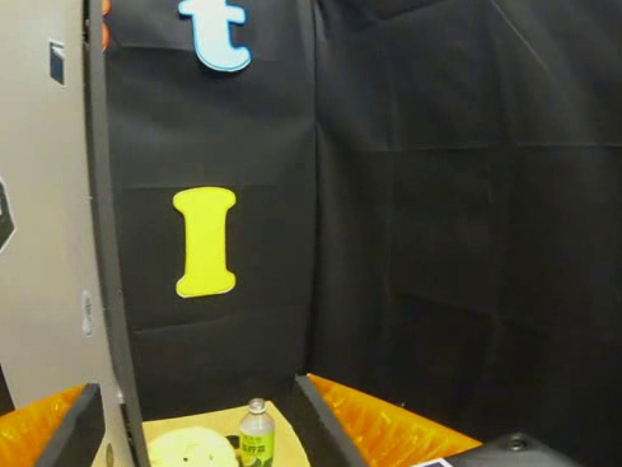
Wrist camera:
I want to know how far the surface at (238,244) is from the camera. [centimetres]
55.3 cm
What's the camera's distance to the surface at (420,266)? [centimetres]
50.1 cm
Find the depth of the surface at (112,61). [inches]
17.0 in
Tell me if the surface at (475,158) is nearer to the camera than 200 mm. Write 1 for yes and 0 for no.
0
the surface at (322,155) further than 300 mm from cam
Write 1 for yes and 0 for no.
1
